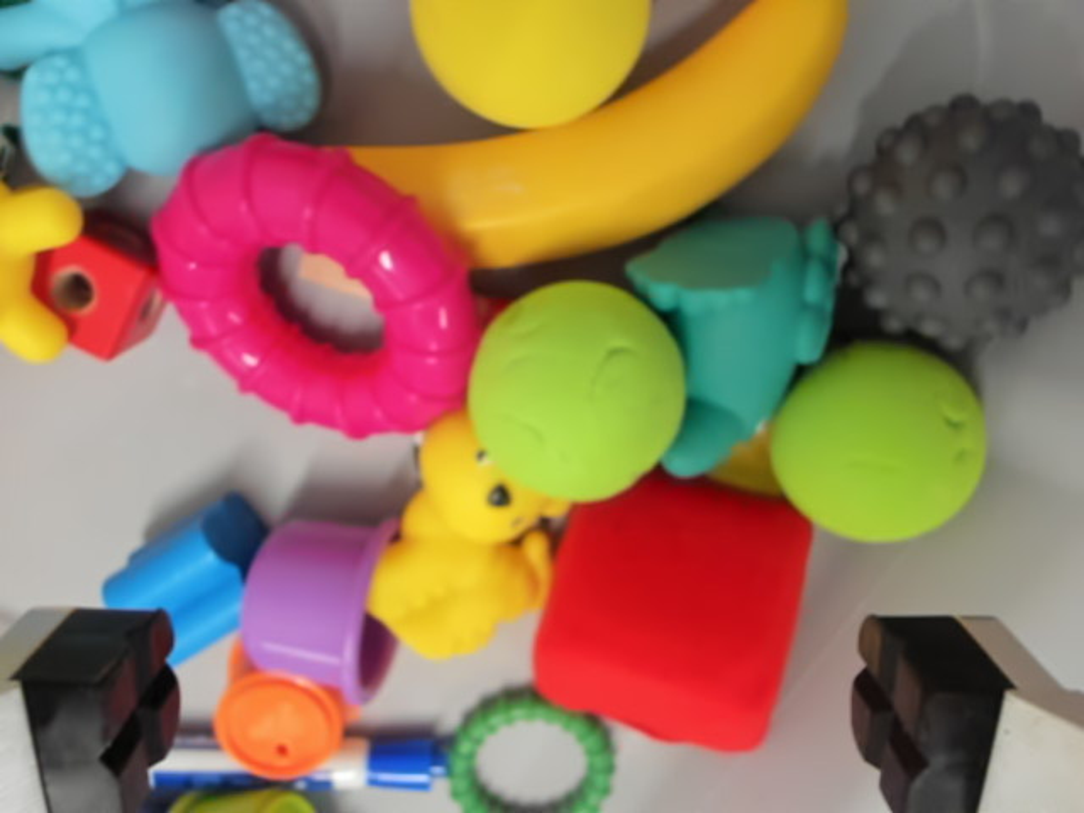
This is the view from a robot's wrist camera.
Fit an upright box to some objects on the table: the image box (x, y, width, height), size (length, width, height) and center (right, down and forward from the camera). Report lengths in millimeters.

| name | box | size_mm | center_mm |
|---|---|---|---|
| purple cup | [242, 520, 156, 185] | [57, 42, 58] | [-69, 61, 280] |
| blue plastic block | [103, 495, 165, 171] | [43, 37, 34] | [-112, 53, 290] |

